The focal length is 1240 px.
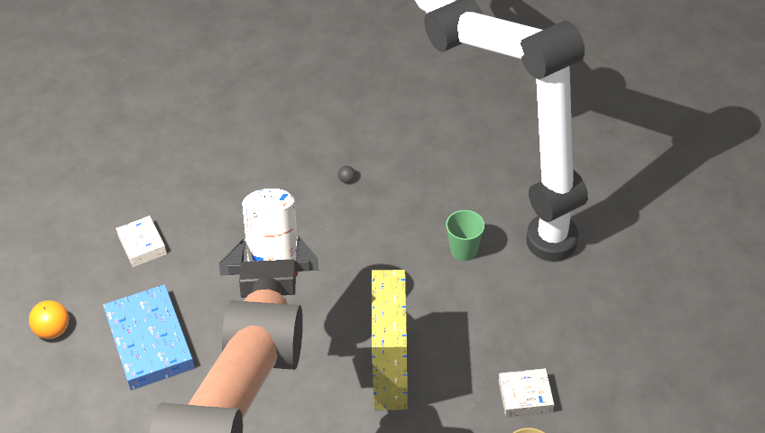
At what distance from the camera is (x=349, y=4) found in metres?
2.911

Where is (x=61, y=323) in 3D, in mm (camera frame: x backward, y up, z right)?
(-2282, -197, -592)

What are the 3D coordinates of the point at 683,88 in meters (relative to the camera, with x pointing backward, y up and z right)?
(-2.710, 0.280, 0.660)

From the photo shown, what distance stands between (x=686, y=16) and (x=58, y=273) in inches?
59.98

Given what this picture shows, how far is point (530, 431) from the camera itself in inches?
84.58

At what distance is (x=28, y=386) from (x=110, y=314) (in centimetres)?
19.5

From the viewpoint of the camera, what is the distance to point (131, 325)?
7.515 ft

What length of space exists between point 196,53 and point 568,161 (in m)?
0.982

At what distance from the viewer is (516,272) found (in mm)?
2395

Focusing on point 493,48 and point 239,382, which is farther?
point 493,48

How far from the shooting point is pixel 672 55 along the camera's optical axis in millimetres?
2779

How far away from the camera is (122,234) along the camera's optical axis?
7.995ft

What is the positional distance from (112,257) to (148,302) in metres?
0.168

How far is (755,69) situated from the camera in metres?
2.744

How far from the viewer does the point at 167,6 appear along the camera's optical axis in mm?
2916

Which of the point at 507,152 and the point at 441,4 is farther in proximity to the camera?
the point at 507,152

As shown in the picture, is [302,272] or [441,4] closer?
[441,4]
